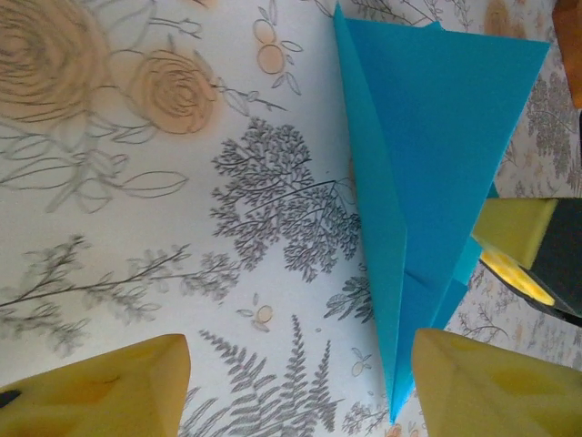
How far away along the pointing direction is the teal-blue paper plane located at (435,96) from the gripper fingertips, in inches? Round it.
about 3 inches

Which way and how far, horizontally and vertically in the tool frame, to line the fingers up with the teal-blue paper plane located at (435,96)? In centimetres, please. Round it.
6 centimetres right, 5 centimetres up

